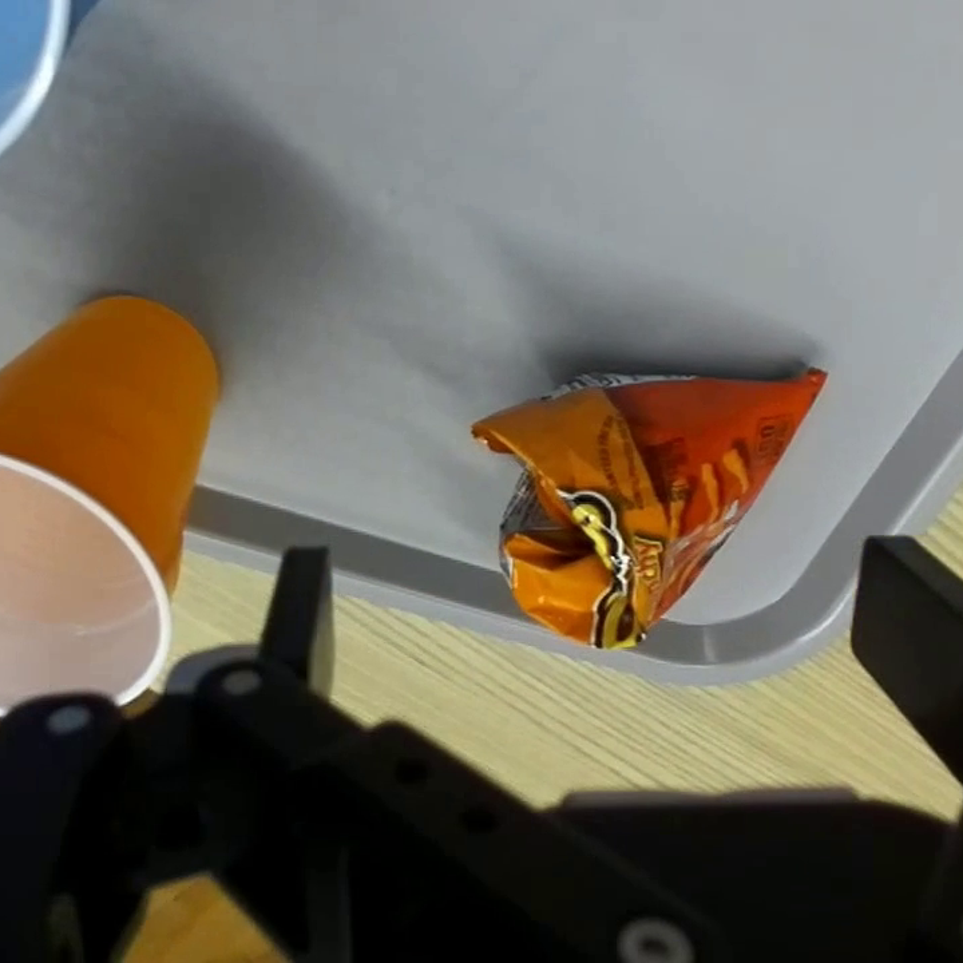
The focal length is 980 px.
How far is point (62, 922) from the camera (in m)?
0.08
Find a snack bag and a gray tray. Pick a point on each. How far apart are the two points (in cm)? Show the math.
Snack bag: pixel (657, 488), depth ≈ 28.4 cm
Gray tray: pixel (590, 146), depth ≈ 28.8 cm
Gap across the image ≈ 10.3 cm
Depth gap = 28.8 - 28.4 = 0.4 cm
Distance = √(gap across the image² + depth gap²) = √(10.3² + 0.4²) = 10.3 cm
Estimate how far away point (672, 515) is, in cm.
28.5
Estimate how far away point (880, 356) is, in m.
0.32
